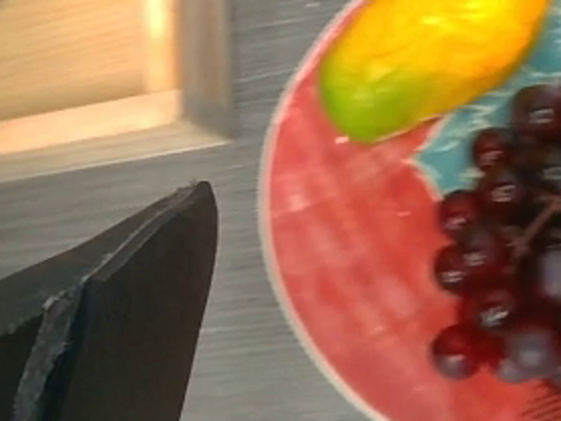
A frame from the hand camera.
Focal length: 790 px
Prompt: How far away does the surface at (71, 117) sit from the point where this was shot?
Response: Around 0.369 meters.

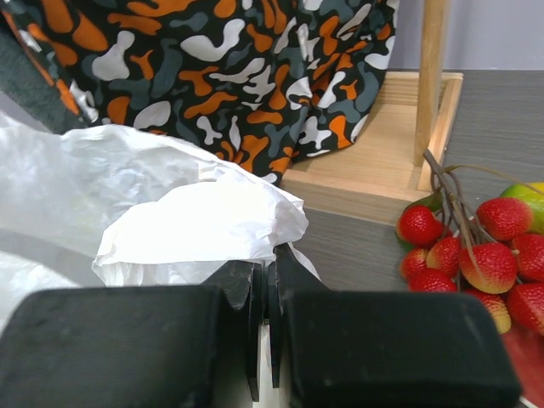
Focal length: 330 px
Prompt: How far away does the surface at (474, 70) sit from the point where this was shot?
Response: Around 0.517 meters.

